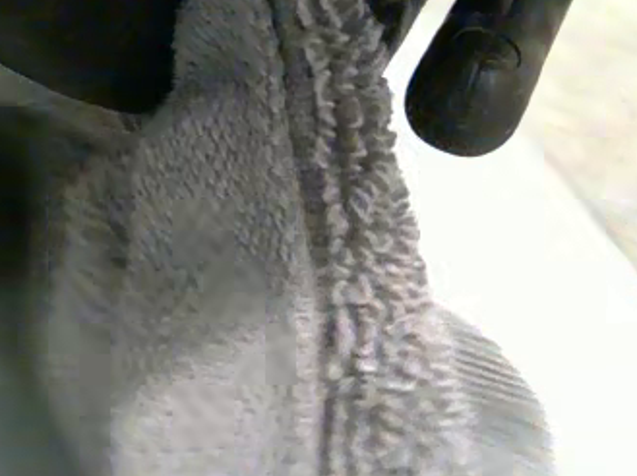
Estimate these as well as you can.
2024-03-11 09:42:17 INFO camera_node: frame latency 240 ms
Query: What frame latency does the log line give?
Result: 240 ms
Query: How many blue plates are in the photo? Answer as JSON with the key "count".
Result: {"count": 0}
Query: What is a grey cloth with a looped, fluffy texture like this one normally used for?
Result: Drying or wiping things
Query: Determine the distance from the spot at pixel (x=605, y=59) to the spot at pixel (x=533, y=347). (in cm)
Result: Looks like 33.4 cm.
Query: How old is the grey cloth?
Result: Can't tell from the photo
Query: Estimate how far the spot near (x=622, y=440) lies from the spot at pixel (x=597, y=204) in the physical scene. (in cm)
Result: About 28.4 cm.
